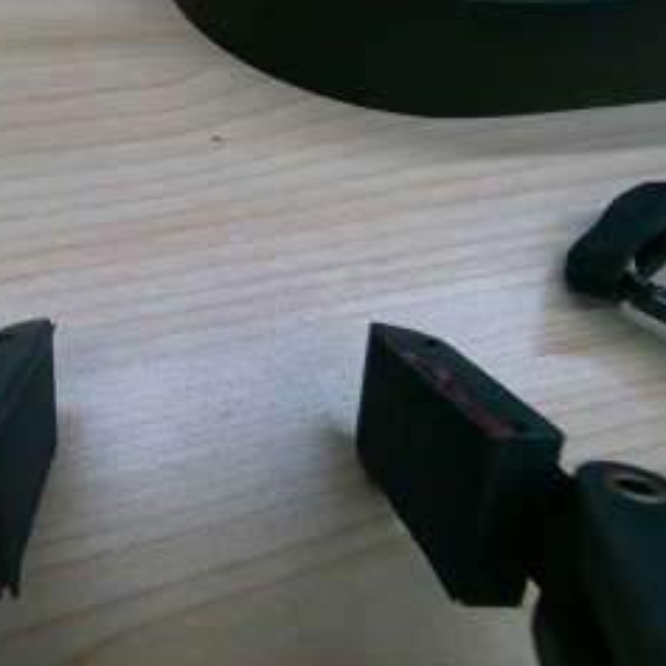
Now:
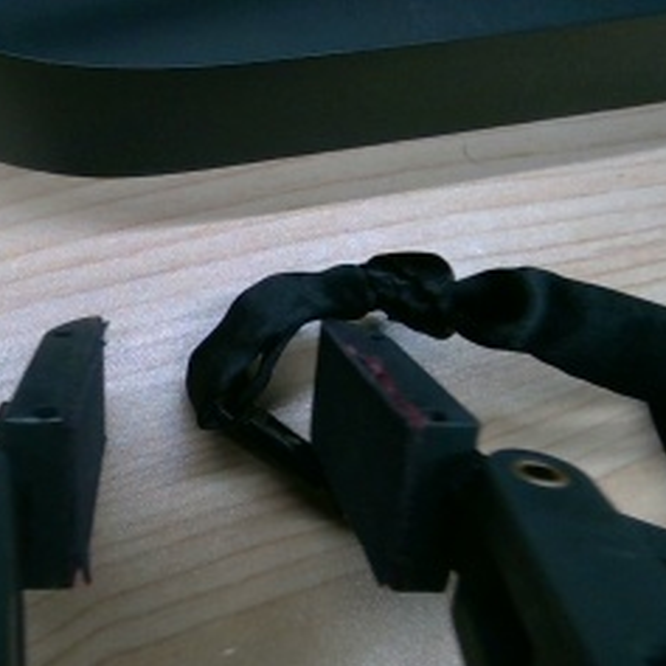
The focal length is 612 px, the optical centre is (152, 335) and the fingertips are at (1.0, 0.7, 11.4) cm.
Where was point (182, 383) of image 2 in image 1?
[548, 281]
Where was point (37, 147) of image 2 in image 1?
[389, 85]
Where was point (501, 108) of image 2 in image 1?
out of view
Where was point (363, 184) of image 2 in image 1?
out of view
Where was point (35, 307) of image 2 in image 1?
[403, 215]
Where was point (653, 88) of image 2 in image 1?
out of view
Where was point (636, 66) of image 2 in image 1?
out of view
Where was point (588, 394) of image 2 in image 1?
out of view
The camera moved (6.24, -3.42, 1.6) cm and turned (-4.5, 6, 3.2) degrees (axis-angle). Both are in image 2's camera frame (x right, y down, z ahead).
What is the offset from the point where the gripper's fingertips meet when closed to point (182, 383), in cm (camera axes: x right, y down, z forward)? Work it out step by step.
In image 1: (548, 281)
Lens distortion: small
With the camera's turn undone = (548, 281) rotated by (4.5, -6, -3.2) degrees = (462, 217)
Disparity in x = 462 − 182 = 280 px
Pixels from centre = 462 − 152 = 310 px
Depth = (focal length × move right − pixels from centre × move ahead) / disparity = (612 × 6.24 − 310 × 1.6) / 280 = (3818.88 − 496) / 280 = 3322.88 / 280 = 11.9 cm
Right of the camera = (x − centre x) × depth / focal length = (182 − 152) × 11.9 / 612 = 0.6 cm
Down from the camera = (y − centre y) × depth / focal length = (383 − 335) × 11.9 / 612 = 0.9 cm
Offset = (right, down, depth) − fingertips = (0.6, 0.9, 11.9) − (1.0, 0.7, 11.4) = (-0.4, 0.2, 0.5) cm
Between the fingers? yes
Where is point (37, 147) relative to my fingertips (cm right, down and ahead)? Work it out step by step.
In image 1: (389, 85)
Lens distortion: small
With the camera's turn undone = (389, 85) rotated by (4.5, -6, -3.2) degrees = (310, 25)
Disparity in x = 310 − 37 = 273 px
Pixels from centre = 310 − 152 = 158 px
Depth = (focal length × move right − pixels from centre × move ahead) / disparity = (612 × 6.24 − 158 × 1.6) / 273 = (3818.88 − 252.8) / 273 = 3566.08 / 273 = 13.1 cm
Right of the camera = (x − centre x) × depth / focal length = (37 − 152) × 13.1 / 612 = -2.5 cm
Down from the camera = (y − centre y) × depth / focal length = (147 − 335) × 13.1 / 612 = -4.0 cm
Offset = (right, down, depth) − fingertips = (-2.5, -4.0, 13.1) − (1.0, 0.7, 11.4) = (-3.5, -4.7, 1.7) cm
Between the fingers? no
